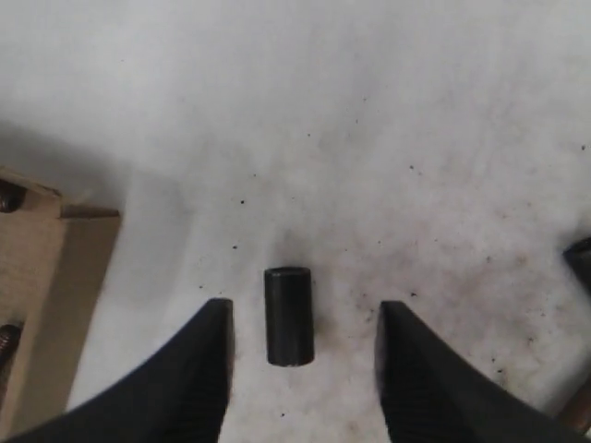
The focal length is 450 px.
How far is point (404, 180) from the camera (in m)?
0.176
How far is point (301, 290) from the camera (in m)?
0.166
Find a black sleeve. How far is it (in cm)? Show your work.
Position in the image: (288, 317)
Opposite edges: (287, 266), (291, 365)
Size in the image = √((291 - 287)² + (365 - 266)²) = 99 px
Real size ≈ 3.5 cm
Depth = focal length · real size / size in the image = 450 · 3.5 / 99 = 15.9 cm
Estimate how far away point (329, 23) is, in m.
0.180
